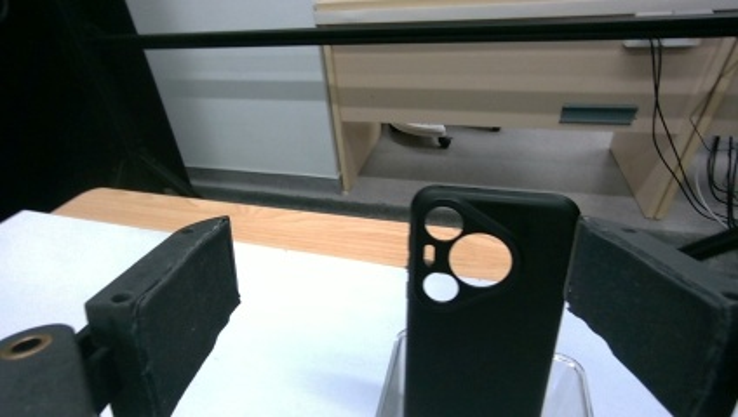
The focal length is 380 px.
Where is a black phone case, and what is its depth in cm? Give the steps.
Location: (481, 334)
Endpoints: (407, 300), (560, 308)
Apparent size = √((560 − 407)² + (308 − 300)²) = 153 px
Real size ≈ 7.4 cm
Depth = focal length × real size ÷ apparent size = 380 × 7.4 ÷ 153 = 18.4 cm
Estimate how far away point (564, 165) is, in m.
1.70
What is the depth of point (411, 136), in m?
2.08
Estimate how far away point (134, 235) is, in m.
0.45
